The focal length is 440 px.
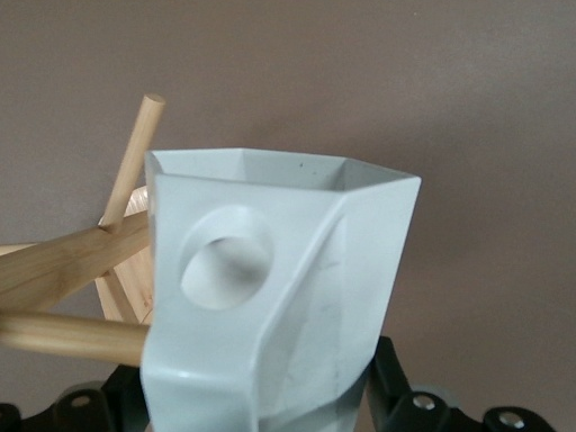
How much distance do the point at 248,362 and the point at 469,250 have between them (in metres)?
0.342

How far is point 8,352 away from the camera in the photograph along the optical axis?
0.373 meters

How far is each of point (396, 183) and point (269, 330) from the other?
0.167 ft

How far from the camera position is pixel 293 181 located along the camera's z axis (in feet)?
0.646

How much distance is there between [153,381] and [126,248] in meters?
0.158

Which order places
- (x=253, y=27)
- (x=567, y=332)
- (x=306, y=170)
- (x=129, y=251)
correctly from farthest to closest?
1. (x=567, y=332)
2. (x=253, y=27)
3. (x=129, y=251)
4. (x=306, y=170)

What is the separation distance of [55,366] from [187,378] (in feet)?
1.151

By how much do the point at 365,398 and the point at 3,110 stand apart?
351 mm

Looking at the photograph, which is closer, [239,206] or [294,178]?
[239,206]

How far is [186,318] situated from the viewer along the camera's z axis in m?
0.095

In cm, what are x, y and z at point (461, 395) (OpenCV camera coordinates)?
(15.9, 16.5, 40.0)

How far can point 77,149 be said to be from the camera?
0.360m

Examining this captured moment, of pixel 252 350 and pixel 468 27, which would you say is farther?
pixel 468 27

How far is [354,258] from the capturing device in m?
0.113

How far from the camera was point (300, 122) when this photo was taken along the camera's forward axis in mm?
368

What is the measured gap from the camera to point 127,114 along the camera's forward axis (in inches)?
14.15

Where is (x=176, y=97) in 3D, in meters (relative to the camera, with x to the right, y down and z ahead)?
(-0.093, -0.099, 0.360)

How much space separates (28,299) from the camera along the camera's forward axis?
0.141 meters

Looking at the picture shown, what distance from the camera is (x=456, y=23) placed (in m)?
0.367

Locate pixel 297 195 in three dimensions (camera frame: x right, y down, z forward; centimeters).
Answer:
(0.2, -0.5, 10.3)

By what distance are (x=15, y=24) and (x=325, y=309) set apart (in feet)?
1.228

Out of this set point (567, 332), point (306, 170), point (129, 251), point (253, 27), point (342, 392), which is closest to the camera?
point (342, 392)

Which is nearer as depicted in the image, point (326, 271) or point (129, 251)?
point (326, 271)
